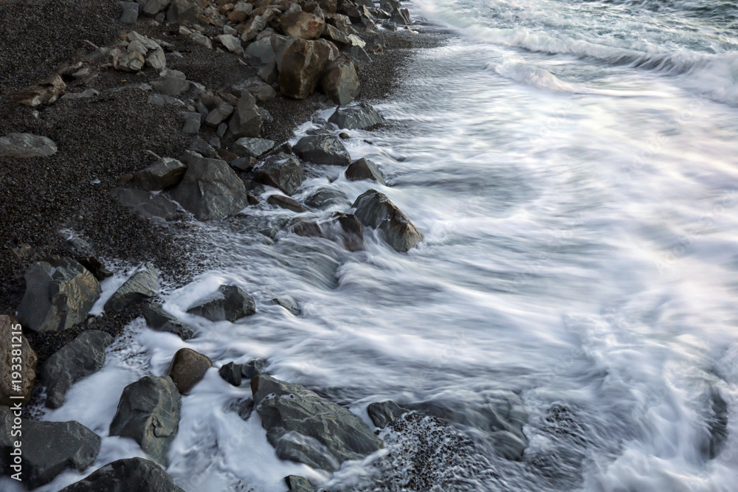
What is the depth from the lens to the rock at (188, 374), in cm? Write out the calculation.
Edge pixels: (207, 356), (179, 391)
True span across the view ≈ 23.2 cm
Span in pixels = √((207 - 179)² + (391 - 356)²) = 45 px
Focal length ≈ 490 px
Depth = focal length · true span / span in pixels = 490 · 23.2 / 45 = 252.6 cm
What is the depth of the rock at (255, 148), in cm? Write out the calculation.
Edge pixels: (232, 145), (271, 148)
True span across the view ≈ 36.5 cm
Span in pixels = √((271 - 232)² + (148 - 145)²) = 39 px
Depth = focal length · true span / span in pixels = 490 · 36.5 / 39 = 458.6 cm
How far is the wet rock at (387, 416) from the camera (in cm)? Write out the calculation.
Edge pixels: (376, 426), (405, 409)
True span across the view ≈ 17.1 cm
Span in pixels = √((405 - 376)² + (426 - 409)²) = 34 px
Depth = focal length · true span / span in pixels = 490 · 17.1 / 34 = 246.4 cm
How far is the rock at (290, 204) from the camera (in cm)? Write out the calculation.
Edge pixels: (268, 197), (309, 210)
True span across the view ≈ 35.4 cm
Span in pixels = √((309 - 268)² + (210 - 197)²) = 43 px
Depth = focal length · true span / span in pixels = 490 · 35.4 / 43 = 403.4 cm
